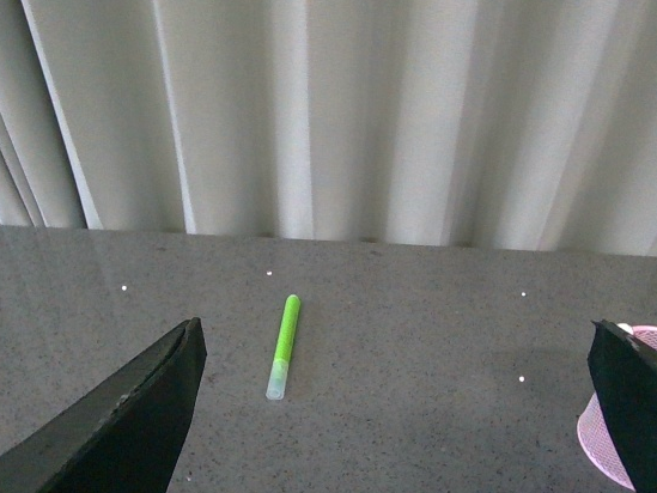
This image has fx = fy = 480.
Q: Pixel (x=202, y=151) or pixel (x=423, y=13), which one's closer? Answer in a sentence.
A: Pretty sure it's pixel (x=423, y=13).
Q: Find the real distance, not the image one, between pixel (x=260, y=376) and pixel (x=299, y=255). Give it in cm. Tell me briefly.
A: ~20.7 centimeters
Q: Please compare pixel (x=97, y=472) and pixel (x=299, y=255) and say which is nearer to the camera. Answer in a sentence.
A: Pixel (x=97, y=472) is the nearer one.
Q: Given pixel (x=260, y=376) and pixel (x=637, y=171), return the one closer to the camera. Answer in a sentence.
A: The closer one is pixel (x=260, y=376).
Q: I want to know how far pixel (x=457, y=243) is from the camera. Give it in cm. Tell me briefly.
A: 68.0 centimeters.
Q: Distance from pixel (x=423, y=13) to pixel (x=202, y=151)? Give it in cm. Answer in a sentence.
A: They're about 30.9 centimeters apart.
Q: Distance from pixel (x=97, y=472) to pixel (x=457, y=243)? Give it in cm. Tell me briefly.
A: roughly 65.2 centimeters
